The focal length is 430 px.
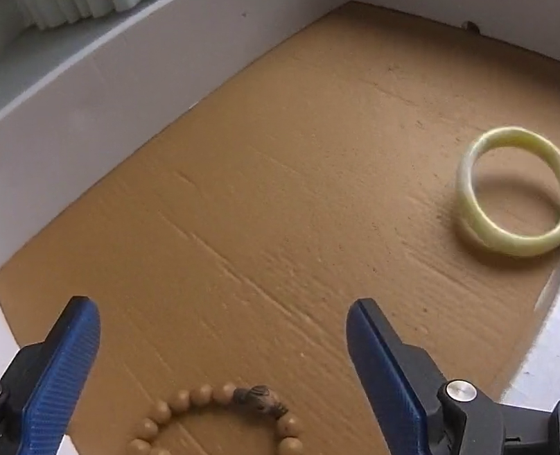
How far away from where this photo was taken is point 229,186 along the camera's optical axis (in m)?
0.274

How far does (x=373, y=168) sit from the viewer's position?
25.7 cm

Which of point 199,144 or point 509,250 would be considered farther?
point 199,144

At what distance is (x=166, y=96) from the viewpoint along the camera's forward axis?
0.317 metres

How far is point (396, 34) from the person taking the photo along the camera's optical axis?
0.344 metres

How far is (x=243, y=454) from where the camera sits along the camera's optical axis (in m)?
0.171

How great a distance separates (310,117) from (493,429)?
25.8 centimetres

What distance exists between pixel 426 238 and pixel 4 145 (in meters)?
0.273

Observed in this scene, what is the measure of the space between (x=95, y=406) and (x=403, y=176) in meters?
0.217

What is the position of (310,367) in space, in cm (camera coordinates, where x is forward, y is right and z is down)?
(19.2, 1.5, 6.5)

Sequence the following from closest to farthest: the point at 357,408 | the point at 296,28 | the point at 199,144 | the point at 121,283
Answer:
1. the point at 357,408
2. the point at 121,283
3. the point at 199,144
4. the point at 296,28

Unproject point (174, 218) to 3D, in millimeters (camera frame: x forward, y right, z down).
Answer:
(267, -67, -6)

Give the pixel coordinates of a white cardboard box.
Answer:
[111, 95]

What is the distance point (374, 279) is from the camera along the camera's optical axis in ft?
0.701

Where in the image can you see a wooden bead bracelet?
[215,439]

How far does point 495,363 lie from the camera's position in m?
0.172

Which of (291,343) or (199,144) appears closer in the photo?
(291,343)

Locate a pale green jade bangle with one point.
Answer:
(518, 200)

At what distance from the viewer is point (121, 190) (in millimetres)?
294

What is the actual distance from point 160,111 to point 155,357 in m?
0.196
